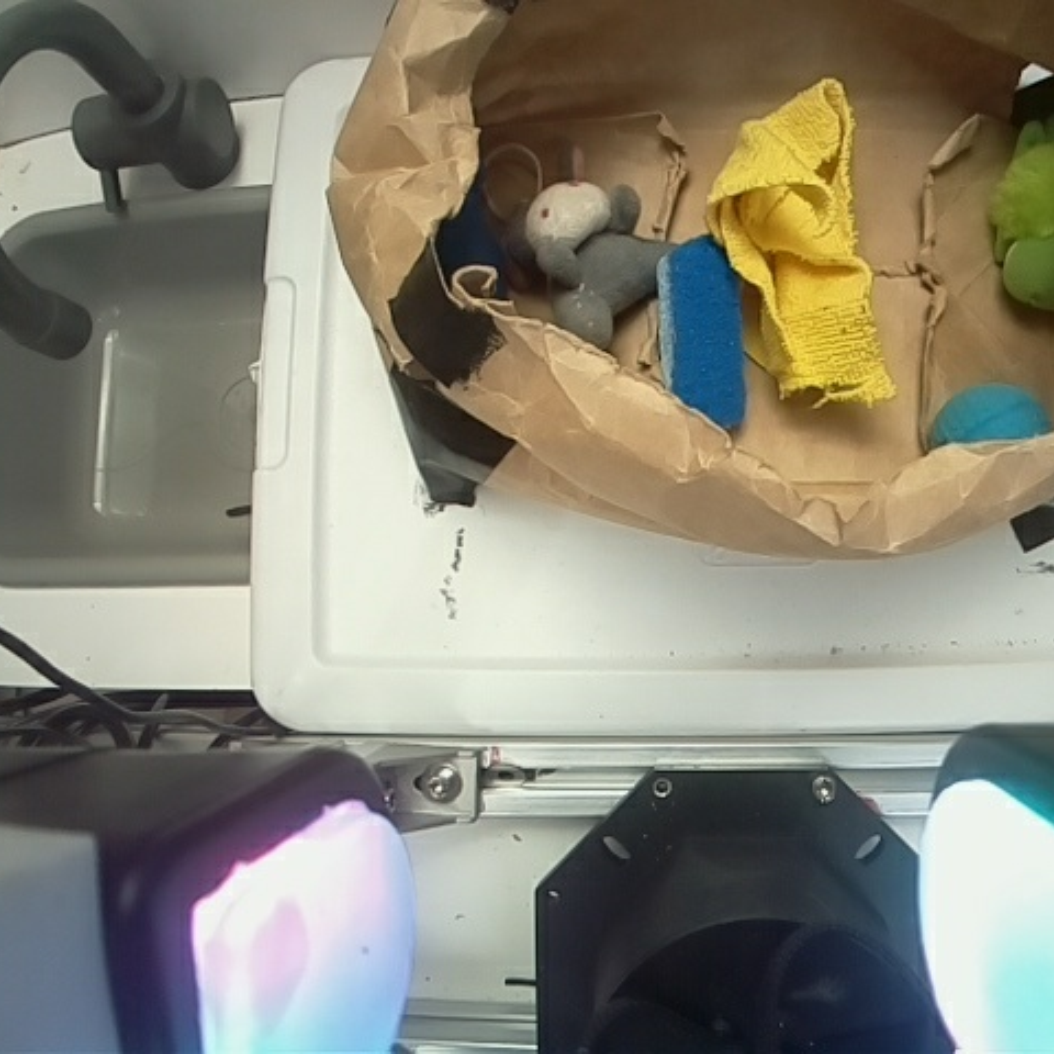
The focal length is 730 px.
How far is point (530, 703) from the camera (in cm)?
28.8
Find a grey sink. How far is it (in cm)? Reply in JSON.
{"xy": [124, 418], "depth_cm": 39.4}
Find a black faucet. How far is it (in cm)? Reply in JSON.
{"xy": [102, 110], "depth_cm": 29.6}
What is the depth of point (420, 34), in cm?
19.3
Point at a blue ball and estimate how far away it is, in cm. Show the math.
Pixel: (989, 418)
Endpoints: (936, 418), (1044, 408)
Size in pixels = √((1044 − 936)² + (418 − 408)²) = 108 px
Physical size ≈ 3.6 cm
Distance from the camera = focal length × physical size ÷ size in pixels = 730 × 3.6 ÷ 108 = 24.3 cm
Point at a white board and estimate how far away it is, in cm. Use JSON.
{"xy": [763, 626], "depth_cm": 28.8}
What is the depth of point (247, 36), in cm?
30.8
